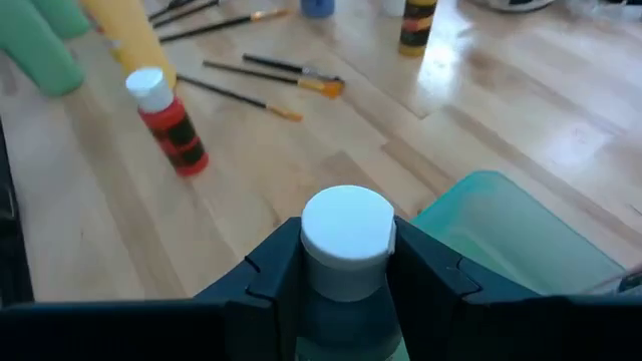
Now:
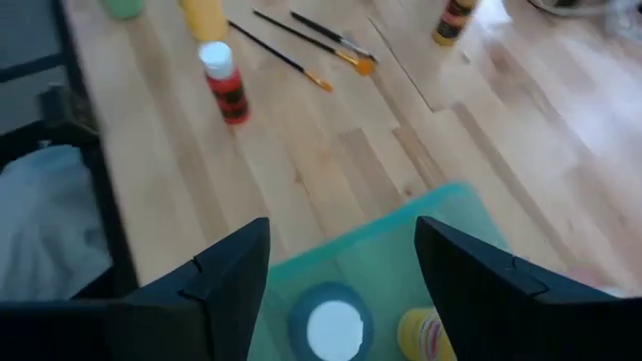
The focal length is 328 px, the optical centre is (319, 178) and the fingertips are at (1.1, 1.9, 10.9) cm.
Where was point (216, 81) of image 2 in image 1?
[152, 116]
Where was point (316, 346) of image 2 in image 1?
out of view
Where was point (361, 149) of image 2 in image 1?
[350, 174]
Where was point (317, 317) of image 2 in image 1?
out of view
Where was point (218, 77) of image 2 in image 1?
[153, 110]
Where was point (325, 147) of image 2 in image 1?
[306, 180]
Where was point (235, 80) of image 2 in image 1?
[175, 110]
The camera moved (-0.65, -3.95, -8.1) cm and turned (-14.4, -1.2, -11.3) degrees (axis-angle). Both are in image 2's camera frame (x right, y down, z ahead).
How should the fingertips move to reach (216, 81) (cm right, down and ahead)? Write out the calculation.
Same point in image 1: (152, 116)
Lens distortion: small
Corrected for the turn = (152, 116) rotated by (14.4, 1.2, 11.3) degrees = (170, -9)
Disparity in y = -9 - 81 = -90 px
Pixels from centre = -9 - 178 = -187 px
Depth = (focal length * move down - pixels from centre * move ahead) / disparity = (328 * (-3.95) - (-187) * (-8.1)) / (-90) = (-1295.6 - 1514.7) / (-90) = -2810.3 / (-90) = 31.2 cm
Right of the camera = (x - centre x) * depth / focal length = (216 - 319) * 31.2 / 328 = -9.8 cm
Down from the camera = (y - centre y) * depth / focal length = (81 - 178) * 31.2 / 328 = -9.2 cm
From the fingertips = (right, down, depth) - fingertips = (-9.8, -9.2, 31.2) - (1.1, 1.9, 10.9) = (-10.9, -11.1, 20.3) cm
Would closing now pinch that exact spot? no
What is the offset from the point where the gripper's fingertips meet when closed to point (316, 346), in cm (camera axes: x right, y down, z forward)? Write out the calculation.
Same point in image 1: out of view, so can't triangulate
Depth ~ 15.5 cm
Right of the camera = (x - centre x) * depth / focal length = (316 - 319) * 15.5 / 328 = -0.1 cm
Down from the camera = (y - centre y) * depth / focal length = (346 - 178) * 15.5 / 328 = 7.9 cm
From the fingertips = (right, down, depth) - fingertips = (-0.1, 7.9, 15.5) - (1.1, 1.9, 10.9) = (-1.2, 6.0, 4.6) cm
Would closing now pinch that exact spot? no
